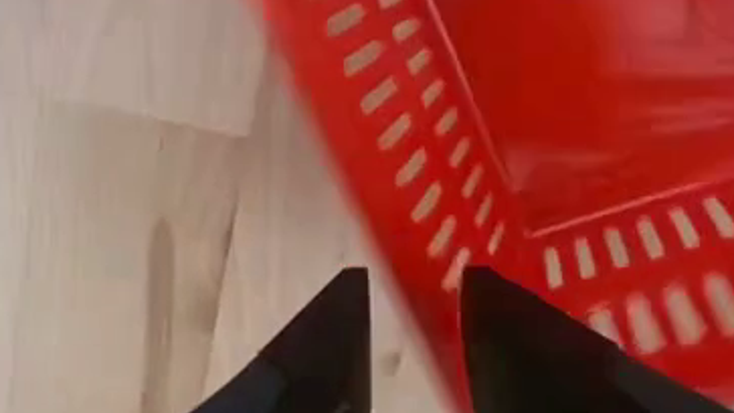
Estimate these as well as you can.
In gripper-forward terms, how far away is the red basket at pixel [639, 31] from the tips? 5.3 cm forward.
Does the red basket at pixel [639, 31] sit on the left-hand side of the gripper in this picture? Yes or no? No
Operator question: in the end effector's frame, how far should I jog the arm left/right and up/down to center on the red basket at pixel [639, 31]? 5.2 cm right / 3.8 cm up.
